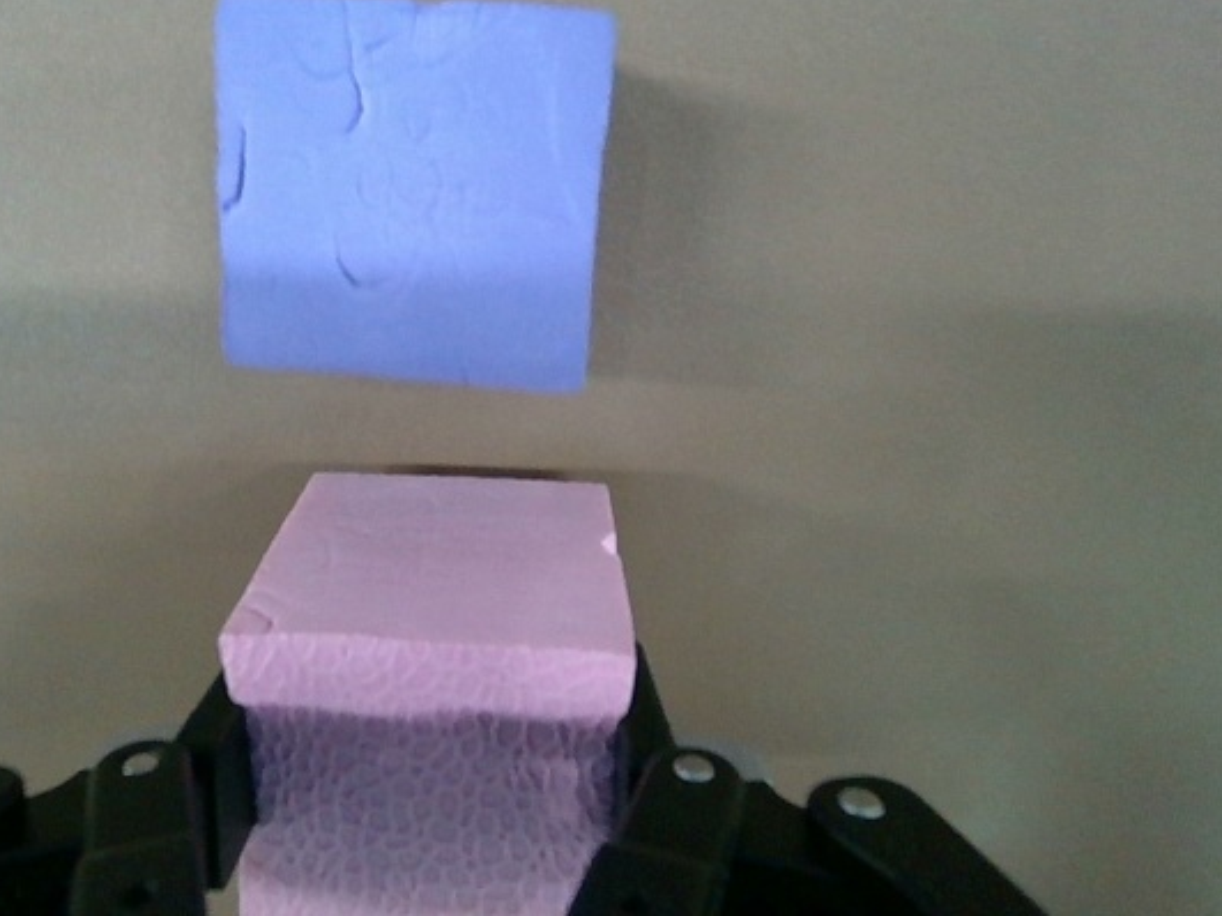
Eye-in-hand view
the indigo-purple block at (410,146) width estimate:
2.3 inches.
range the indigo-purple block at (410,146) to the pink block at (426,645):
2.9 inches.
